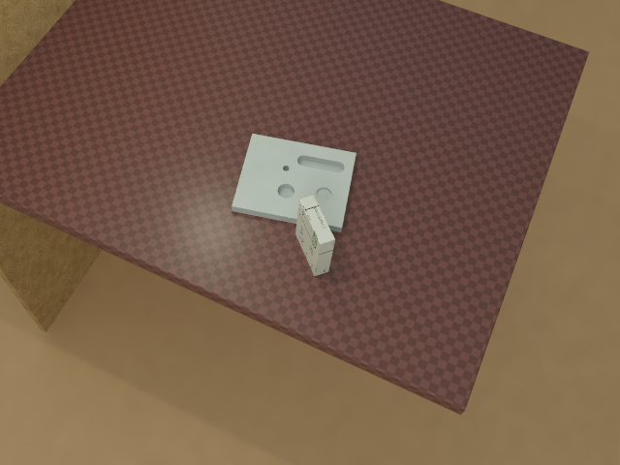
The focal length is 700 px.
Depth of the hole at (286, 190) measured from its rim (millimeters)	14
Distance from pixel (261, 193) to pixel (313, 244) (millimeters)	158
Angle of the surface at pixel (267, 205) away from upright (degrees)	90
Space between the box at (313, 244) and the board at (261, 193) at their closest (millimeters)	6
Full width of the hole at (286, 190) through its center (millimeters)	28
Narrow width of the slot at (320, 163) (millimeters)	22
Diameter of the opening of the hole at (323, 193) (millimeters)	25
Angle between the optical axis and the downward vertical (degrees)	29
